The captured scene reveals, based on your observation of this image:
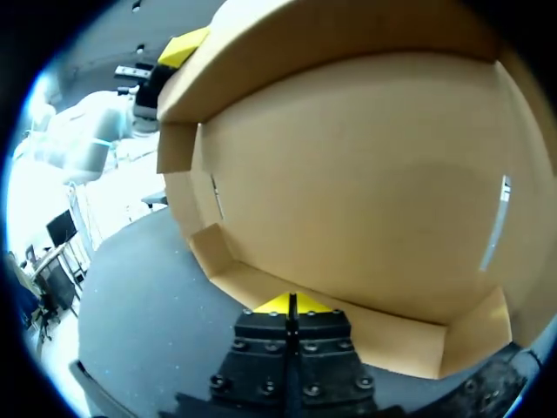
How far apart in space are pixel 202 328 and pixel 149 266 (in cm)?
15.1

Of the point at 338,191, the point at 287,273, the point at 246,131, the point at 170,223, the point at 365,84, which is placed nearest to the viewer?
the point at 365,84

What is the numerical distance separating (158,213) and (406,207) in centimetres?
63.2

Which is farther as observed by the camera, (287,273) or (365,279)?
(287,273)

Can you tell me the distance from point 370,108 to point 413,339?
11.7cm

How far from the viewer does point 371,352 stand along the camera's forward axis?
0.229 feet

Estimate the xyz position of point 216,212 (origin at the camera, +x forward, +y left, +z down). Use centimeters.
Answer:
(16.8, 7.4, -1.1)

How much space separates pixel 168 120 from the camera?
0.10 meters

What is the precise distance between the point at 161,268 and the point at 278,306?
0.573 feet

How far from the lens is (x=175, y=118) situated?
10.0cm

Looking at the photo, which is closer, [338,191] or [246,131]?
[338,191]

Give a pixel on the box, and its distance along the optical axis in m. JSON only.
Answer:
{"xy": [365, 173], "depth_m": 0.074}

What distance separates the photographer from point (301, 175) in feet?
0.31

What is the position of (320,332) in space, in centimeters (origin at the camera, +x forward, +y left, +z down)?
(6.8, -1.3, 4.7)

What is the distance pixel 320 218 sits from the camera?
0.10 metres

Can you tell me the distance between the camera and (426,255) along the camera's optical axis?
68 mm

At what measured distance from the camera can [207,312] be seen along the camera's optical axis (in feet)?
0.38

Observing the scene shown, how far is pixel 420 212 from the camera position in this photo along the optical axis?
6.4cm
